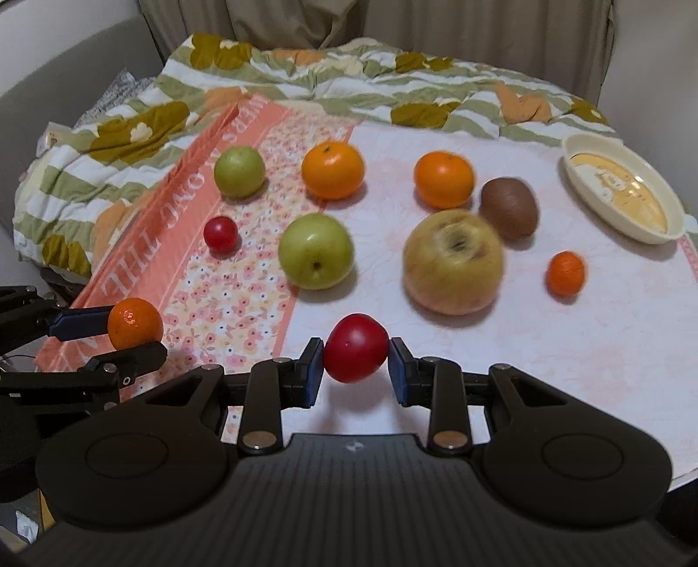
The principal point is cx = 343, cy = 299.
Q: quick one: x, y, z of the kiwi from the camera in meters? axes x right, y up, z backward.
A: 0.128, 0.055, -0.247
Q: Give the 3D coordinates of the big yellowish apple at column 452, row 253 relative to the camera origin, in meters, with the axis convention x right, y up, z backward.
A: 0.060, 0.009, -0.191
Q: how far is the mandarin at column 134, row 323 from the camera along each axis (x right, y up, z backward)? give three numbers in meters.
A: -0.122, -0.031, -0.150
